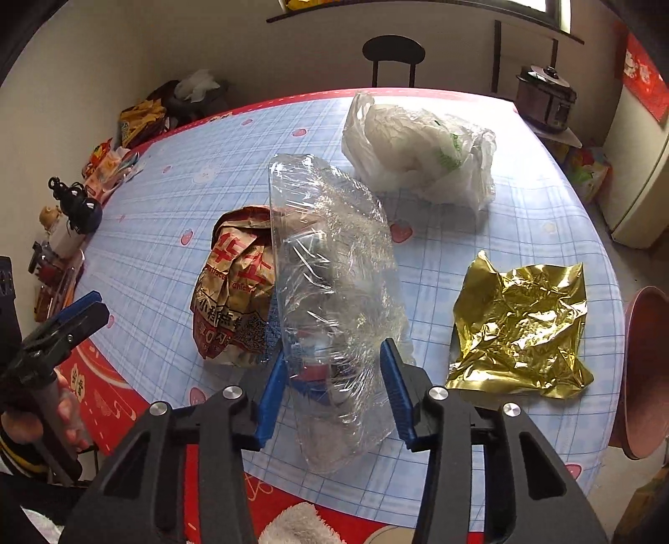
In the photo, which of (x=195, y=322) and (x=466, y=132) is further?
(x=466, y=132)

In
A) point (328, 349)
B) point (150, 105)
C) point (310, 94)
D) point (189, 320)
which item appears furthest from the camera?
point (150, 105)

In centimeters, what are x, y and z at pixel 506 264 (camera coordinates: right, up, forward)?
(17.0, 1.4, 21.1)

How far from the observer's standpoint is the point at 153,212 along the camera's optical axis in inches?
16.08

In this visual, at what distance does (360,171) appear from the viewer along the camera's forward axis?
260 millimetres

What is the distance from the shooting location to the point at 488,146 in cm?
22.4

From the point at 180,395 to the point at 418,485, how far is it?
0.833 feet

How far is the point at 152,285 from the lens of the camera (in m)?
0.316

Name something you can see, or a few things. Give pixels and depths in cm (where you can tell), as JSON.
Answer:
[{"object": "clear plastic tray", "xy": [335, 301]}, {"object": "white plastic bag", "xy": [418, 155], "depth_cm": 22.6}, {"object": "crumpled brown paper bag", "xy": [234, 293], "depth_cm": 18.5}, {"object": "gold foil", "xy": [522, 322], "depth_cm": 17.1}]

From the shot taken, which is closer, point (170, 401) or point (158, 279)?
point (170, 401)

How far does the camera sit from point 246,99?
3.762ft

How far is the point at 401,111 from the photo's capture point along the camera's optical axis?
21.4 cm

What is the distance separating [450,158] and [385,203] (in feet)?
0.295

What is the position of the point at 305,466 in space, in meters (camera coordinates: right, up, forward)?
(-0.023, -0.159, 0.175)

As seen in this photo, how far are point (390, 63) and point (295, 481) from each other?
145.4cm

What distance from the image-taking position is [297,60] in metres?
0.931

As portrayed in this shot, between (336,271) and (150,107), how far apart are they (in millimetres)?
1404

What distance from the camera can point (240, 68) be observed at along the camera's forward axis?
0.958 m
